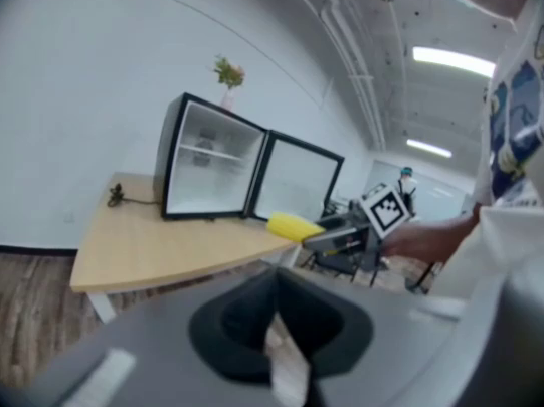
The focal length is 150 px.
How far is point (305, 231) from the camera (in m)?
0.278
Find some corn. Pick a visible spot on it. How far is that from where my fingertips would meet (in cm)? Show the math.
Where the fingertips would meet: at (284, 264), depth ≈ 11.0 cm
Corn: at (295, 229), depth ≈ 27.9 cm
Ahead = object depth - fingertip depth = 27.9 - 11.0 = 16.9 cm
Right of the fingertips ≈ 3.1 cm
Down from the fingertips ≈ 1.2 cm
Straight-line distance = sqrt(ahead^2 + right^2 + down^2) = sqrt(16.9^2 + 3.1^2 + 1.2^2) = 17.2 cm
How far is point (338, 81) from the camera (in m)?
2.288
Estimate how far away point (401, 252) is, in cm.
23.7
